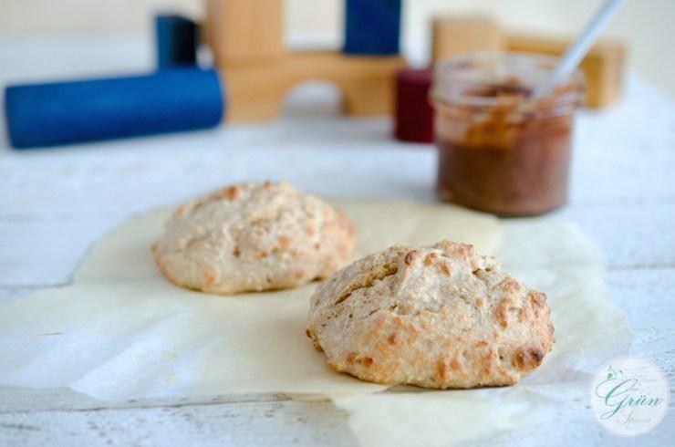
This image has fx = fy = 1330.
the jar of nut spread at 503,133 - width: 7.2 centimetres
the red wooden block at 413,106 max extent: 3.8 centimetres
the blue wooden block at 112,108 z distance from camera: 67.2 centimetres
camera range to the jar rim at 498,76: 63.2 centimetres
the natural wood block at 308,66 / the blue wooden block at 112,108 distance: 11.3 centimetres
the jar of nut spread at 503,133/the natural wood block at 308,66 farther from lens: the natural wood block
